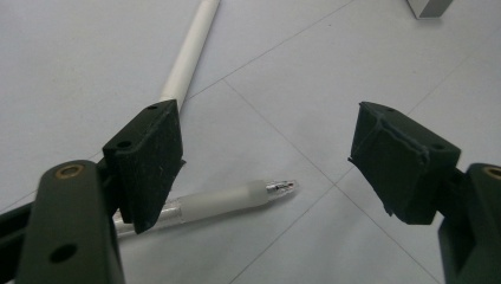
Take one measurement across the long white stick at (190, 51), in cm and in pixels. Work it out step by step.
Actual size ≈ 1.2 cm
Edges: (181, 48), (198, 54)
Apparent size = sqrt((198 - 181)^2 + (54 - 48)^2) = 18 px
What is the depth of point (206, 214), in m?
0.114
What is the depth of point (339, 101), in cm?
15.4
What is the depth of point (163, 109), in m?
0.094
